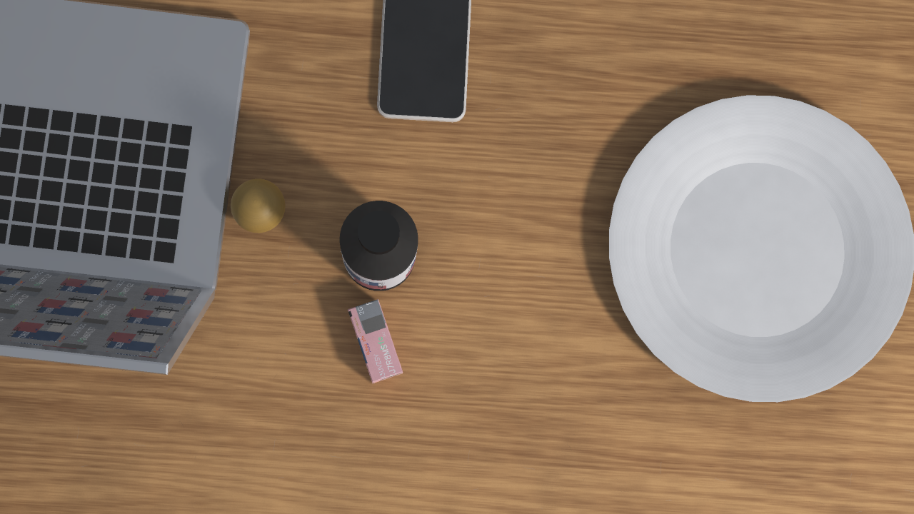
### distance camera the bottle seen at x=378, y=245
about 105.3 cm

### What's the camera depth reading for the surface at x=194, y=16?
about 119.4 cm

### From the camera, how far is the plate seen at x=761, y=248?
about 120.1 cm

